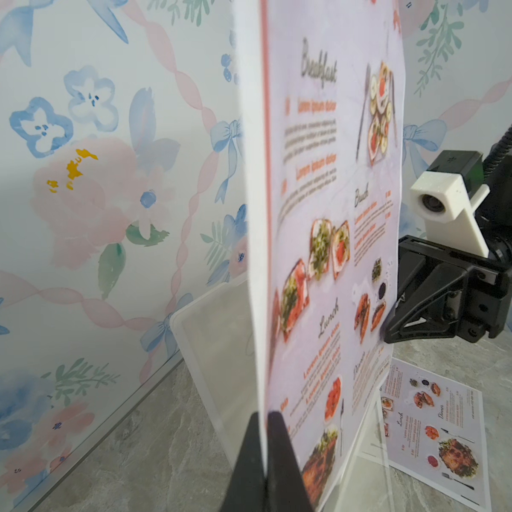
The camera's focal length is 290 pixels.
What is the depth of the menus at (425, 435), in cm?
53.6
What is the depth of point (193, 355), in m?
0.35
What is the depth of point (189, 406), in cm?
55.4
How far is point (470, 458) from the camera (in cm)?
48.0
